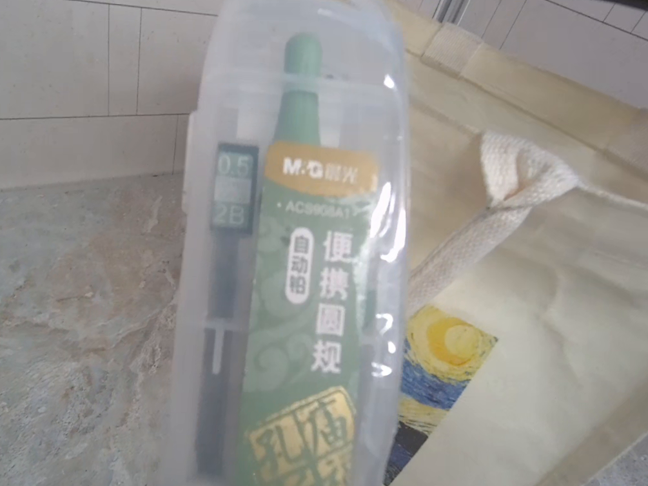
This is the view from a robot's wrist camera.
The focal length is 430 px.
The range from the camera to the spot at pixel x=157, y=2 is 484 millimetres.
The range from the camera to the spot at pixel x=122, y=358 is 354 millimetres.
The range from the camera to the spot at pixel x=487, y=102 is 409 millimetres.
